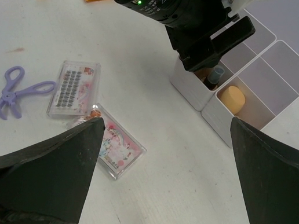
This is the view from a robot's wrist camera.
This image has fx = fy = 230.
How far past the fingertips, in the pointing direction, is the tan-orange sponge at (232, 98)? [inches] -> 6.0 inches.
Work out how far left or right the tan-orange sponge at (232, 98) is from the claw. [inches] -> Right: 3.8 inches.
